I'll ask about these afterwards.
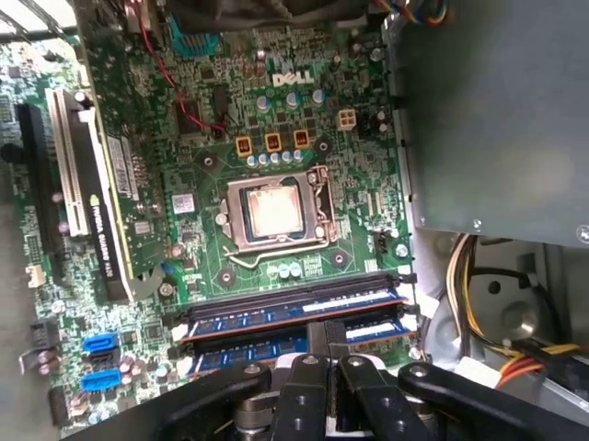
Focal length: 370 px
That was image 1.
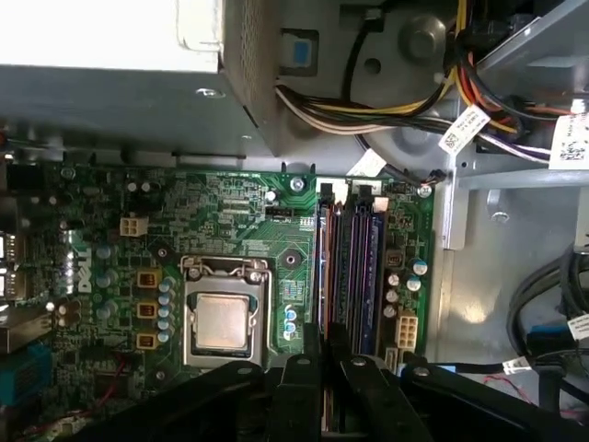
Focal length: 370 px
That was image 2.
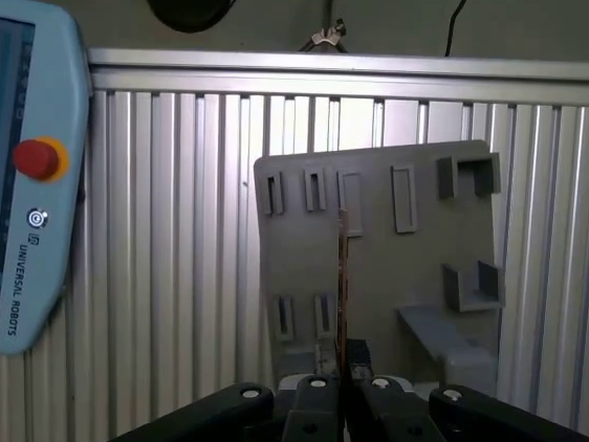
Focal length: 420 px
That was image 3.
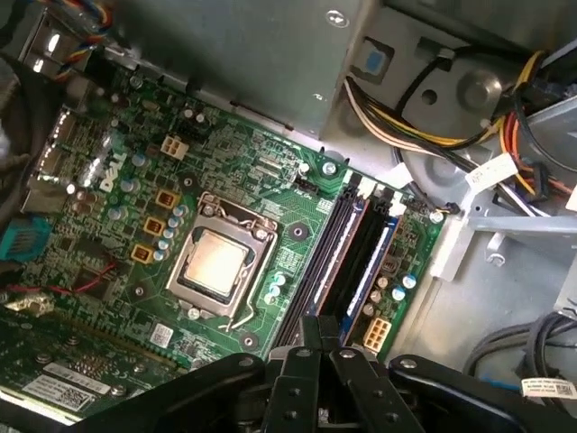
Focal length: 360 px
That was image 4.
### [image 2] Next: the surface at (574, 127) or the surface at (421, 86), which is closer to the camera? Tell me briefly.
It's the surface at (574, 127).

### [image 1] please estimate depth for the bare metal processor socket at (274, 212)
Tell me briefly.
It's roughly 23.3 cm from the lens.

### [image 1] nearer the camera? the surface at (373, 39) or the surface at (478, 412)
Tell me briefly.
The closer one is the surface at (478, 412).

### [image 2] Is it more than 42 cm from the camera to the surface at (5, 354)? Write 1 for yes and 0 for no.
0

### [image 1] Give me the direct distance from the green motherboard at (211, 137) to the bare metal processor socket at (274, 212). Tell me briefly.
Approximately 6.2 cm.

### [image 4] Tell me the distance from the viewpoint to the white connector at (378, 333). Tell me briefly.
It's roughly 21.0 cm from the lens.

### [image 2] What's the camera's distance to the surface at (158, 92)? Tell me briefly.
8.0 cm from the camera.

